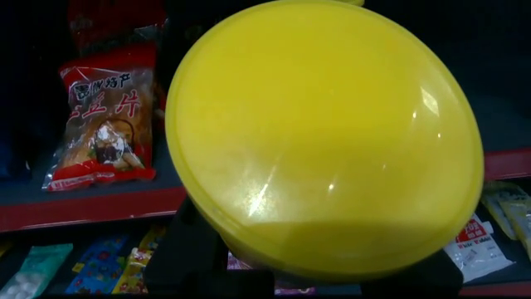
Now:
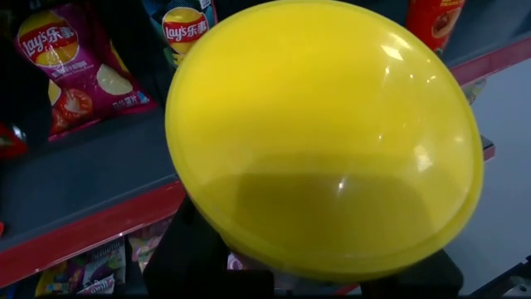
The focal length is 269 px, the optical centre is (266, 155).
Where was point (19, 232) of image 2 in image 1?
[163, 180]
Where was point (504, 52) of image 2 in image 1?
out of view
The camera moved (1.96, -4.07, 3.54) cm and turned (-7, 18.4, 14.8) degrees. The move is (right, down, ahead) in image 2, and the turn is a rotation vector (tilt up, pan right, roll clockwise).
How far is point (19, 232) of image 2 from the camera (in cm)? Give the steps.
Same point in image 1: (163, 180)
Lens distortion: small
Without the rotation = (163, 180) rotated by (7, -18.4, -14.8) degrees = (57, 192)
Disparity in y = 192 - 232 = -40 px
Pixels from centre = 192 - 155 = 37 px
Depth = (focal length × move down - pixels from centre × move ahead) / disparity = (269 × (-4.07) - 37 × 3.54) / (-40) = (-1094.83 - 130.98) / (-40) = -1225.81 / (-40) = 30.6 cm
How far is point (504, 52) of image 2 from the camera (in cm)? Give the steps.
Same point in image 1: out of view, so can't triangulate
Estimated depth ≈ 45.8 cm
